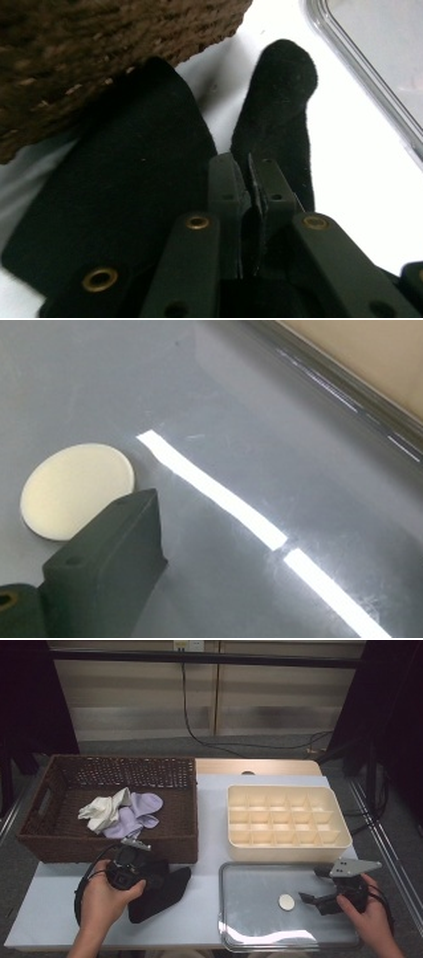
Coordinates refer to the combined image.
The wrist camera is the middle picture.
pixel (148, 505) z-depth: 81 millimetres
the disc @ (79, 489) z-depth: 123 millimetres
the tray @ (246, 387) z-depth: 143 millimetres
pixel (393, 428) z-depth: 122 millimetres
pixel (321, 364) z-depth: 143 millimetres
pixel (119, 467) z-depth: 125 millimetres
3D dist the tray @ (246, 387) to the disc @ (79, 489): 70 millimetres
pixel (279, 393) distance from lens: 139 millimetres
